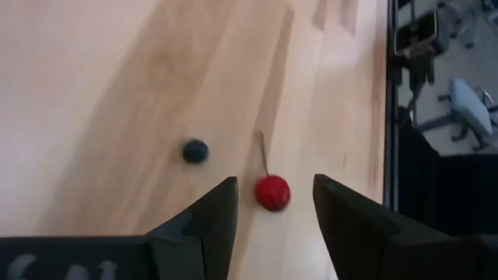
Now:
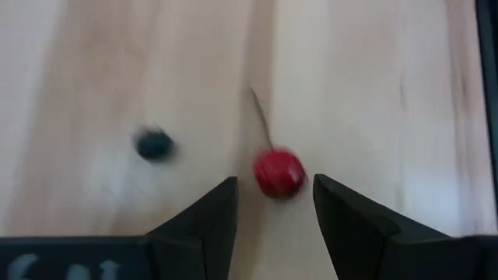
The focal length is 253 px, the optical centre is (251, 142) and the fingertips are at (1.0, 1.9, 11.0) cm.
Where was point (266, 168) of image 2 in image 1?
[263, 187]
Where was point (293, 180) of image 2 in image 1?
[283, 197]
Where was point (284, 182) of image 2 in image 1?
[278, 198]
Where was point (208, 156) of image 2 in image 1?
[226, 170]
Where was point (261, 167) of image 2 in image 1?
[259, 186]
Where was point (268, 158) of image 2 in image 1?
[266, 180]
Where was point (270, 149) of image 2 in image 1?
[267, 175]
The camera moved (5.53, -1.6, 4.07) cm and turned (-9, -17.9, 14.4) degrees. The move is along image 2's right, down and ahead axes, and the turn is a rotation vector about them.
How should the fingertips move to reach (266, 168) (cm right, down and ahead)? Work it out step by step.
Match in image 1: (263, 187)
Lens distortion: small
Corrected for the turn = (263, 187) rotated by (9, 17.9, -14.4) degrees = (351, 134)
Parallax in x = 351 - 266 = 85 px
Pixels from centre = 351 - 251 = 100 px
Depth = (focal length * move right - pixels from centre * move ahead) / parallax = (253 * 5.53 - 100 * 4.07) / 85 = (1399.09 - 407) / 85 = 992.09 / 85 = 11.7 cm
Right of the camera = (x - centre x) * depth / focal length = (266 - 251) * 11.7 / 253 = 0.7 cm
Down from the camera = (y - centre y) * depth / focal length = (168 - 142) * 11.7 / 253 = 1.2 cm
From the fingertips = (right, down, depth) - fingertips = (0.7, 1.2, 11.7) - (1.0, 1.9, 11.0) = (-0.3, -0.7, 0.7) cm
Between the fingers? maybe
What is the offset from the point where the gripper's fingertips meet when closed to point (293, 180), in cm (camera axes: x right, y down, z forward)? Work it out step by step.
Match in image 1: (283, 197)
Lens distortion: small
Corrected for the turn = (283, 197) rotated by (9, 17.9, -14.4) degrees = (376, 139)
Parallax in x = 376 - 293 = 83 px
Pixels from centre = 376 - 251 = 125 px
Depth = (focal length * move right - pixels from centre * move ahead) / parallax = (253 * 5.53 - 125 * 4.07) / 83 = (1399.09 - 508.75) / 83 = 890.34 / 83 = 10.7 cm
Right of the camera = (x - centre x) * depth / focal length = (293 - 251) * 10.7 / 253 = 1.8 cm
Down from the camera = (y - centre y) * depth / focal length = (180 - 142) * 10.7 / 253 = 1.6 cm
From the fingertips = (right, down, depth) - fingertips = (1.8, 1.6, 10.7) - (1.0, 1.9, 11.0) = (0.8, -0.3, -0.3) cm
Between the fingers? yes
